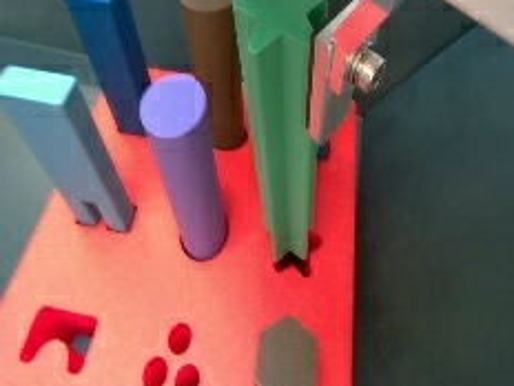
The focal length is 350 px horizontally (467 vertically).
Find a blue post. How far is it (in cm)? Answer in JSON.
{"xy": [98, 5], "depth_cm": 21.1}
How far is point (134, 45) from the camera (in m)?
0.242
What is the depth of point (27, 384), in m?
0.202
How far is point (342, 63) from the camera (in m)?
0.109
